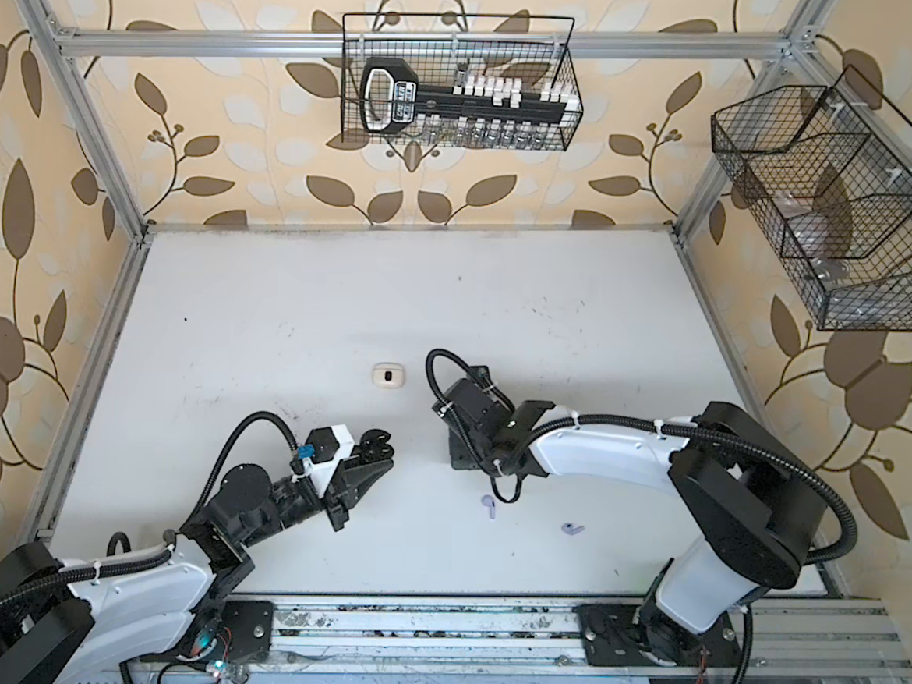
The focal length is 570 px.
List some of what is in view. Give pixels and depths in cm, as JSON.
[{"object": "black round charging case", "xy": [373, 447], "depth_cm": 73.6}, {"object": "black tool with white parts", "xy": [392, 101], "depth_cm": 85.6}]
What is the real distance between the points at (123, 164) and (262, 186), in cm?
27.7
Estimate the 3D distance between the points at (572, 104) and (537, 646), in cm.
74.7
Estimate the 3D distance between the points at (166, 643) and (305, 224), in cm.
82.5
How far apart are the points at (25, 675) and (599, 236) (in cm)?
116.3
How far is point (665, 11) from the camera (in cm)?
90.4
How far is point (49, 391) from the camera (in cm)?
95.9
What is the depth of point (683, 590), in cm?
59.8
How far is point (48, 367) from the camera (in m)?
0.963
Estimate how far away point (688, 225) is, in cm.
121.5
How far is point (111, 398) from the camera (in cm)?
100.6
